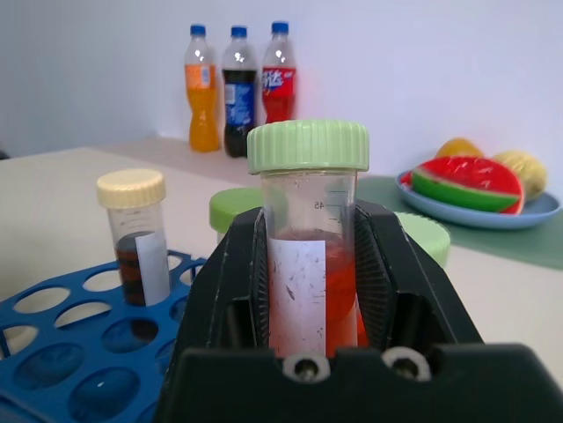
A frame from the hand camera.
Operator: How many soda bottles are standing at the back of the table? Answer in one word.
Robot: Three
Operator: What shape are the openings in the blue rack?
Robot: Round holes
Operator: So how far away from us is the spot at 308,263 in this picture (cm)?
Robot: 9
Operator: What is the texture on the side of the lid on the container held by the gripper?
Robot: The side of the lid has fine vertical ridges.
